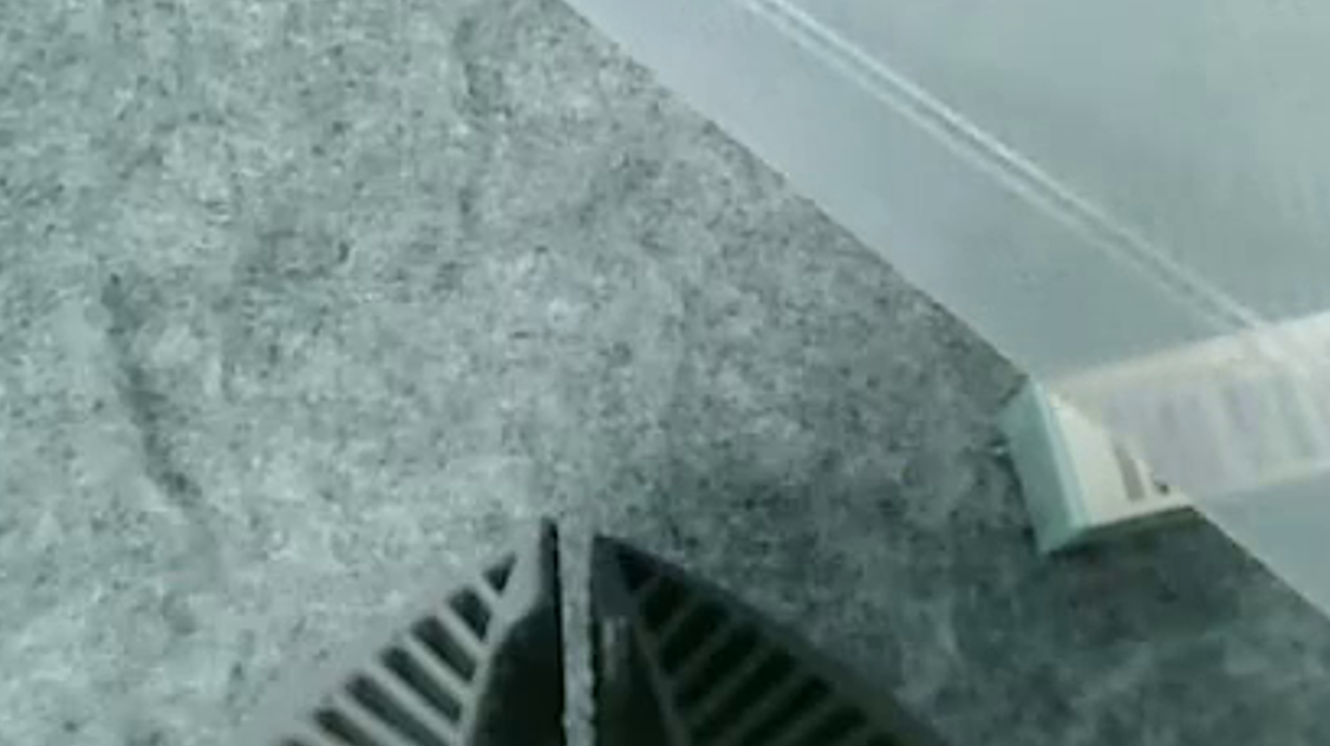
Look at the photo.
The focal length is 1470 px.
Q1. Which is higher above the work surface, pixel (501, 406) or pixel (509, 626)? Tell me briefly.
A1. Pixel (509, 626) is higher.

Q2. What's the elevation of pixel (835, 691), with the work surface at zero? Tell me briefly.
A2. It's 4.3 centimeters up.

